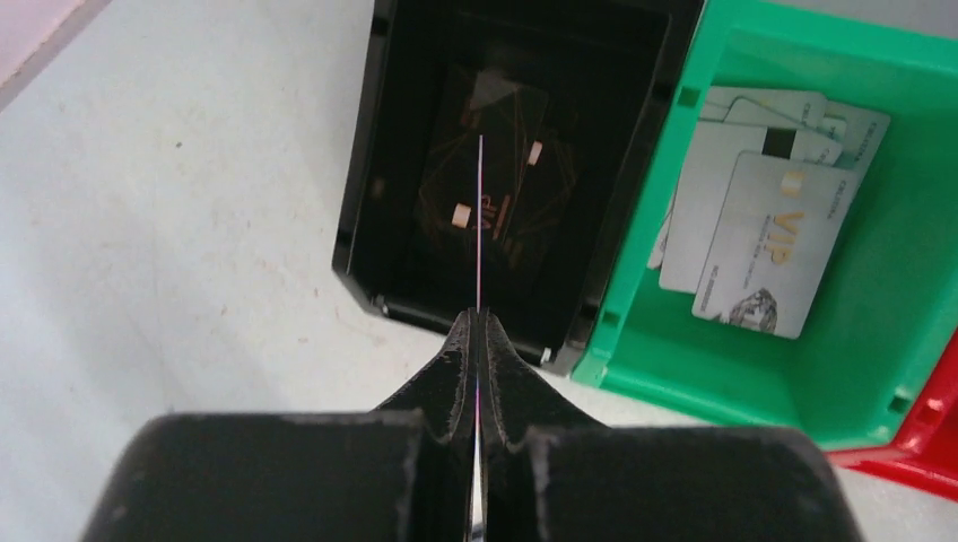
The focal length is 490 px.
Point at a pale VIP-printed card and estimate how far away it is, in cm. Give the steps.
Pixel: (790, 197)
Edges: (749, 328), (801, 163)
Apparent size = √((801 − 749)² + (328 − 163)²) = 173 px
True size ≈ 8.5 cm
Depth = focal length × true size / apparent size = 490 × 8.5 / 173 = 24.1 cm
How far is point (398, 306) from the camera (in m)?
0.262
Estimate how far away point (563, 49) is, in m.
0.249
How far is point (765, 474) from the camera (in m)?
0.031
